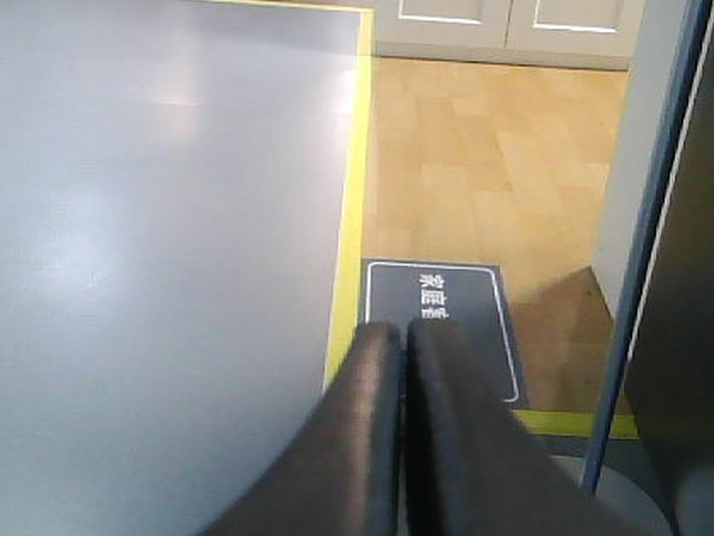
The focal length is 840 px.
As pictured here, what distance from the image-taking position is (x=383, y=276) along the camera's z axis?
5.910ft

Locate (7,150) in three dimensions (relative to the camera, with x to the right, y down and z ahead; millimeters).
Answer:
(-908, -309, 2243)

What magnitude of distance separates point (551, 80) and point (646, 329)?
1.677 m

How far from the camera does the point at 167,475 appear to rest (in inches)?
53.16

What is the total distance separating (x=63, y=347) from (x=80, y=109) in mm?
1112

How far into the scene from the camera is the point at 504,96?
272.6cm

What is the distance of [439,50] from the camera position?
304.9 centimetres

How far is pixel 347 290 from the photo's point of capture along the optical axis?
1.754 m

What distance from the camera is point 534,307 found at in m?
1.733

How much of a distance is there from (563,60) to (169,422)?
218.4 centimetres

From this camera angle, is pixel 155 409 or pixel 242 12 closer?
pixel 155 409

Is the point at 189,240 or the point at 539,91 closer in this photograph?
the point at 189,240

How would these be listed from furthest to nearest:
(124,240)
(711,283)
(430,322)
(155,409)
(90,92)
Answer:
1. (90,92)
2. (124,240)
3. (155,409)
4. (711,283)
5. (430,322)

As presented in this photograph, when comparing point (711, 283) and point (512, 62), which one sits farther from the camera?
point (512, 62)

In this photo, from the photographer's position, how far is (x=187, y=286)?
1.752 metres

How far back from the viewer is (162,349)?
159.1 centimetres

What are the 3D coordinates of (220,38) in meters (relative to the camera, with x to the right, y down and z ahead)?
(-0.502, -0.843, 3.059)

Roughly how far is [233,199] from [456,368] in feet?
6.516

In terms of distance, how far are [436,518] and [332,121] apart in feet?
7.963

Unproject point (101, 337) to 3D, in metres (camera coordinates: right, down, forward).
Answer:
(-0.470, 0.125, 1.616)

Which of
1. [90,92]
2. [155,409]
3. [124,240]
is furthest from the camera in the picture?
[90,92]

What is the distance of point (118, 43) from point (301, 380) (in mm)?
1916

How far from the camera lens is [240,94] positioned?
2.625m
